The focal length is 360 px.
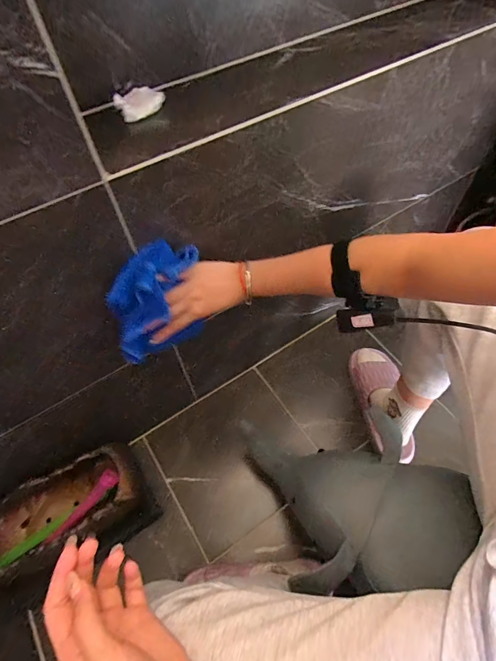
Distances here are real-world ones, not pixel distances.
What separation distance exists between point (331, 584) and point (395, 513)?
122mm

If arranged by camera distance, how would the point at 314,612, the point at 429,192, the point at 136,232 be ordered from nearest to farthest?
the point at 314,612
the point at 136,232
the point at 429,192

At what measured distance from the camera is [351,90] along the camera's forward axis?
448 millimetres

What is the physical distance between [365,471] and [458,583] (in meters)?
0.173

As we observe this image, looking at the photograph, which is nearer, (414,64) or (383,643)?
(383,643)

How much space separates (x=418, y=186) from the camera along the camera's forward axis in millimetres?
725

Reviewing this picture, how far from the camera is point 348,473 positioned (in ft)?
1.769

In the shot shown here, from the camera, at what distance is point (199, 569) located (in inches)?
25.40

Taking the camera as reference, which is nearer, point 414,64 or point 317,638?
point 317,638

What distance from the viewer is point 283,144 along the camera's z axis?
0.451 metres

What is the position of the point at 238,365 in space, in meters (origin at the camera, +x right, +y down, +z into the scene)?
(-0.023, 0.086, 0.874)

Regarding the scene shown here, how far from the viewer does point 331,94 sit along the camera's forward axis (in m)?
0.434

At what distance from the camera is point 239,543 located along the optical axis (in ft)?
2.281

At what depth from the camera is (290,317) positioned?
2.851 feet

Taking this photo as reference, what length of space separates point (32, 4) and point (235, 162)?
0.229 metres

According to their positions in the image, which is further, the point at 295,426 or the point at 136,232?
the point at 295,426

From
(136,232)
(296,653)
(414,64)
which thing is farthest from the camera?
(414,64)

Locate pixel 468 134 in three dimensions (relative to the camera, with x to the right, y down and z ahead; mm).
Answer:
(436, -386, 705)

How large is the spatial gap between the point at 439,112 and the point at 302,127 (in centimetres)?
30.8

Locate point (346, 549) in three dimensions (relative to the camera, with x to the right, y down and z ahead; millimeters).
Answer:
(128, 285, 465)

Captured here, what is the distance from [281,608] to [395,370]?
0.570 m

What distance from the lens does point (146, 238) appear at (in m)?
0.426

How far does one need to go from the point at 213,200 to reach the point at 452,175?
0.609m
